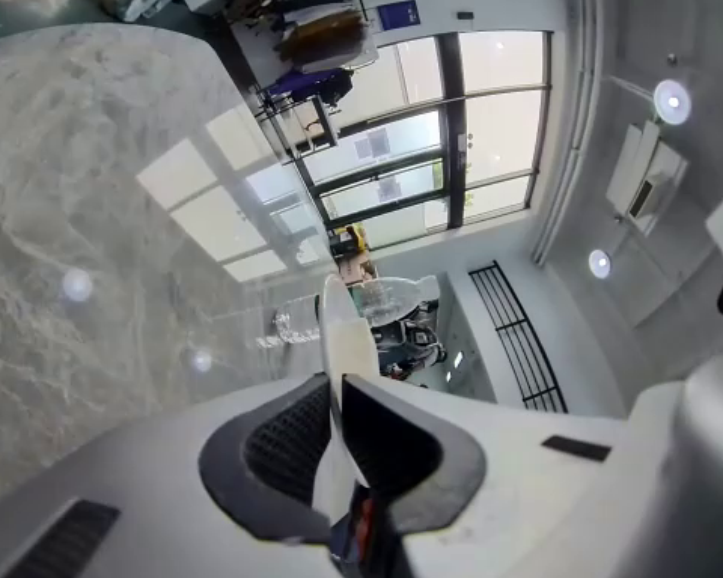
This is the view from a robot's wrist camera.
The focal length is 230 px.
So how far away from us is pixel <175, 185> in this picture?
0.17 m.
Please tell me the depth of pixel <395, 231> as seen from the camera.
4.64 m.
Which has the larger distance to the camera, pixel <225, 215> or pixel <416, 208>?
Pixel <416, 208>.
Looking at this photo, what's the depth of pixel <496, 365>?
4.26 m.
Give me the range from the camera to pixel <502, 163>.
3.64 m.
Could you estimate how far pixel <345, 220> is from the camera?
4.14 m.
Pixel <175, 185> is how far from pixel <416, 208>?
4.52 m.
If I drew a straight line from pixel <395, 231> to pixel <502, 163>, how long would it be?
2.52 m.
